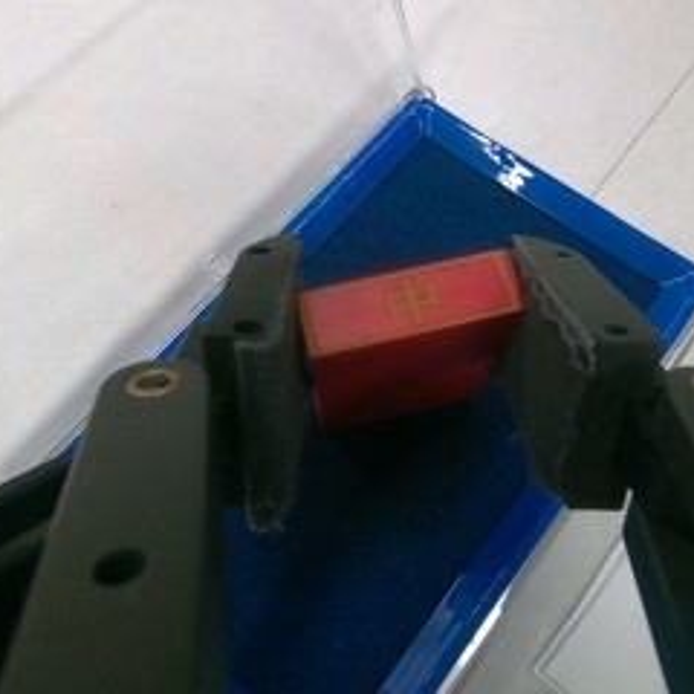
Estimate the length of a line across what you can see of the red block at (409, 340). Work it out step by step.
Physical size: about 2.9 cm
Edge pixels: (309, 363), (518, 315)
Size in pixels = sqrt((518 - 309)^2 + (363 - 315)^2) = 214 px
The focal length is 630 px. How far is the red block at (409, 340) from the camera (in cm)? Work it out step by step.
Distance = focal length * physical size / size in pixels = 630 * 2.9 / 214 = 8.5 cm
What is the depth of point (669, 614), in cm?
6.8
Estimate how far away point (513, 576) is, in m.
0.12
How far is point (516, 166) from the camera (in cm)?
14.8
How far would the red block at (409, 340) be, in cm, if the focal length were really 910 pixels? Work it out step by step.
Distance = focal length * physical size / size in pixels = 910 * 2.9 / 214 = 12.3 cm
